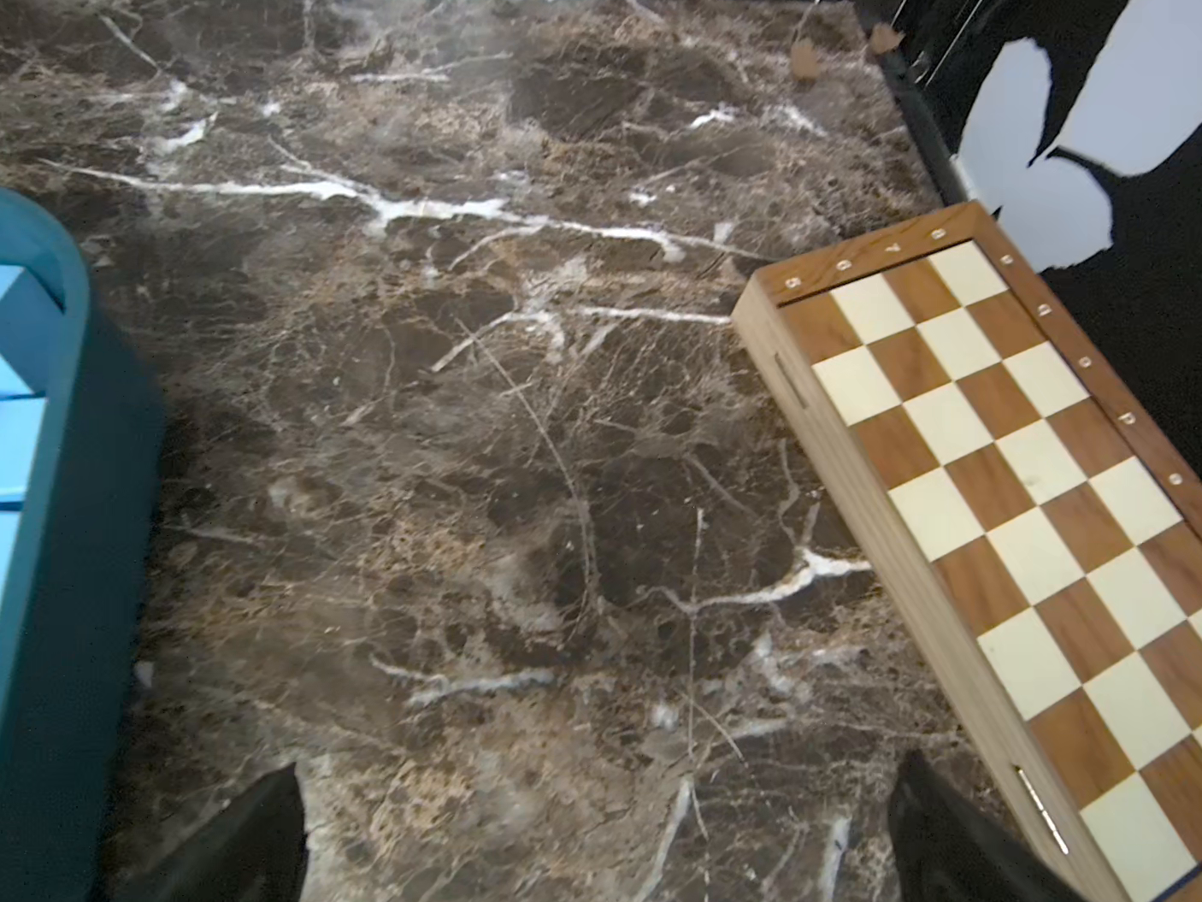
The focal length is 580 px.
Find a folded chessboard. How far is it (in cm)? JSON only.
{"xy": [1063, 564], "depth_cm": 20.2}
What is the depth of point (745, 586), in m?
0.217
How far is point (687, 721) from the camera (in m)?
0.198
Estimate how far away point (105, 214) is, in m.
0.239
